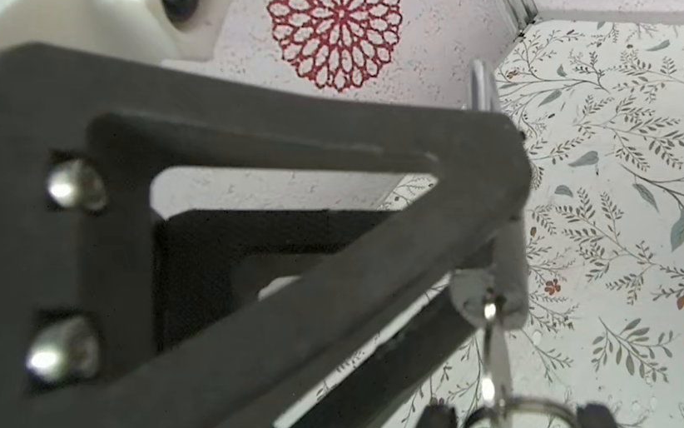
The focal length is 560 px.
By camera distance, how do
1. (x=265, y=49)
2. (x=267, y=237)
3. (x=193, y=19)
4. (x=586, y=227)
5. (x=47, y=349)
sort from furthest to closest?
(x=265, y=49), (x=586, y=227), (x=193, y=19), (x=267, y=237), (x=47, y=349)

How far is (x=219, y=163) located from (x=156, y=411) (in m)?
0.04

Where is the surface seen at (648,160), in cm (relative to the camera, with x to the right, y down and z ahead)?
(27.5, -4.1, 45.6)

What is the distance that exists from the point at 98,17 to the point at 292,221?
63 mm

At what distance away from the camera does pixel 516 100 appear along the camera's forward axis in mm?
634

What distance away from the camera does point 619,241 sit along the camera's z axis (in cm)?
42.8

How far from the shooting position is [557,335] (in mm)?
420

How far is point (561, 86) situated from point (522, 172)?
0.57 meters

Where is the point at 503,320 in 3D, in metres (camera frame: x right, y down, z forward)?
(0.031, 0.019, 0.108)

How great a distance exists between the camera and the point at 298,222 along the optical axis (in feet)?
0.45

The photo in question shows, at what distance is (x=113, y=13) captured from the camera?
14.7 centimetres

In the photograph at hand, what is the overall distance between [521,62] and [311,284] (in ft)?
2.18

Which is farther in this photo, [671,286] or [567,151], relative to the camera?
[567,151]

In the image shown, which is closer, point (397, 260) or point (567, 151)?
point (397, 260)

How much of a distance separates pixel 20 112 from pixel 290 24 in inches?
23.21

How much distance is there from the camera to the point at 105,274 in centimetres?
8.8

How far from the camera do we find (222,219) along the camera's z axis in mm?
142

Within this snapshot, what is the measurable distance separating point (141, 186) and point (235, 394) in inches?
1.54

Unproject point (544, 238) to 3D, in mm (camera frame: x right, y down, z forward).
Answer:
(180, 23, 483)

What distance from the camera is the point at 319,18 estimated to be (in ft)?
2.17

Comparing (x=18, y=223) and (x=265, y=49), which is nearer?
(x=18, y=223)

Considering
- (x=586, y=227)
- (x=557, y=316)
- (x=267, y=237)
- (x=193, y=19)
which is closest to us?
(x=267, y=237)

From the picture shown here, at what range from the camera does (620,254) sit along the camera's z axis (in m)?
0.42
